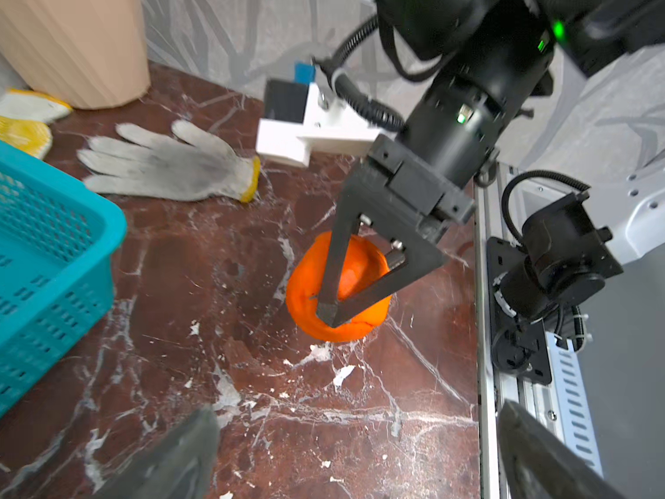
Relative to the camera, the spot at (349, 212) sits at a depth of 15 cm.
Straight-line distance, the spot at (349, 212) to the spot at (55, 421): 29 cm.
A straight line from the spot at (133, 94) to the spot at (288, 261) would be 37 cm long.
